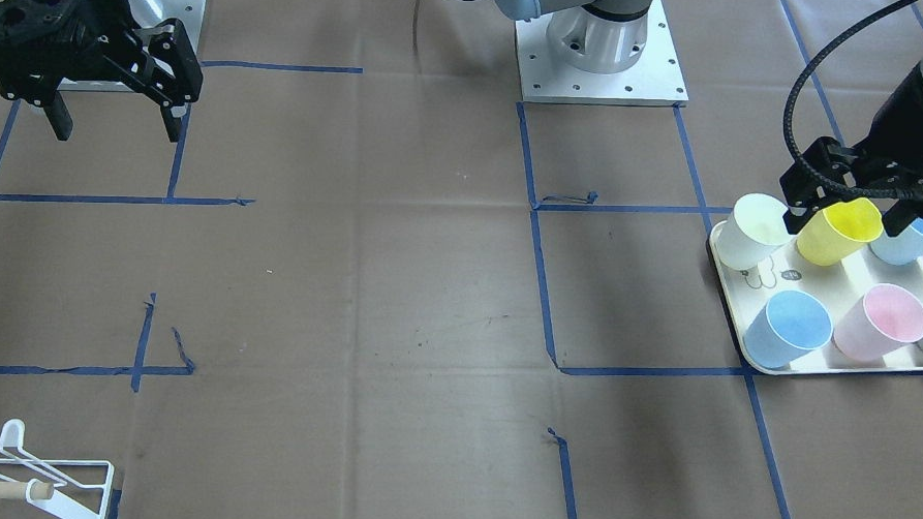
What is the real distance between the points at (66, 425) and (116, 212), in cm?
28.5
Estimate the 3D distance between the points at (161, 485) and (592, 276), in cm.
57.6
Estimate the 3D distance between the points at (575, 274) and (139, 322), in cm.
55.0
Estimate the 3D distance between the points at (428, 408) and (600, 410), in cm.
20.1
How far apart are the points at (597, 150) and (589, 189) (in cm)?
7.3
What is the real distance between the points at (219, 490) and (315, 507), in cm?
10.6
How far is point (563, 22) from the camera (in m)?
1.086
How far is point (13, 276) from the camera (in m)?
0.897
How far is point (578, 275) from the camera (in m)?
0.936
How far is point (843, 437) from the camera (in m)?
0.843
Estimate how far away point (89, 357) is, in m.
0.844
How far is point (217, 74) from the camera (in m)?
1.074
